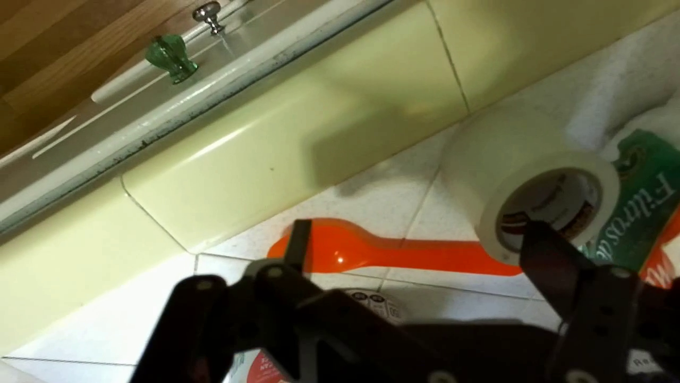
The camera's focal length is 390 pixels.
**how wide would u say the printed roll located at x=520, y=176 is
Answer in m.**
Looks like 0.072m.

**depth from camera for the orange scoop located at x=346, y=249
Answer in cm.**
20.4cm or so.

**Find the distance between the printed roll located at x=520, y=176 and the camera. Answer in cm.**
Looks like 14.6cm.

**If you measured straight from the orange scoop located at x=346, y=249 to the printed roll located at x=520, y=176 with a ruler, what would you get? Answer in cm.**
~9.4cm

